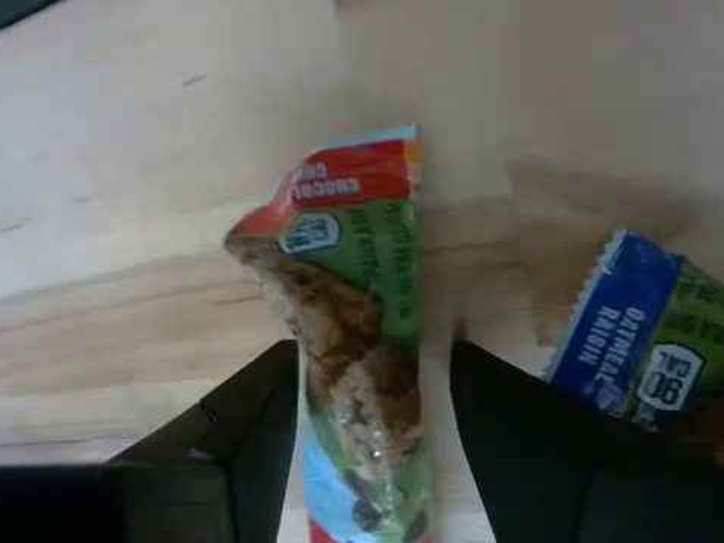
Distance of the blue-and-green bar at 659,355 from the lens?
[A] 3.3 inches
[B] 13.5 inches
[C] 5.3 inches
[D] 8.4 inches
A
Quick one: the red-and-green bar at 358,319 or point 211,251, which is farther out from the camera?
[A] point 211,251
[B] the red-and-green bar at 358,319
A
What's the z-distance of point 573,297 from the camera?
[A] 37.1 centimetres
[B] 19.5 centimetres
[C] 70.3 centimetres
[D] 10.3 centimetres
D
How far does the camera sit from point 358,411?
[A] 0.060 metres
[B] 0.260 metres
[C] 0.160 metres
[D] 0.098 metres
D
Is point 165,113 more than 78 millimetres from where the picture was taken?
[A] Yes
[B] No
A
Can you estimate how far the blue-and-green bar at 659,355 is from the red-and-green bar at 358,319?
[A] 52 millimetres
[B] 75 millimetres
A
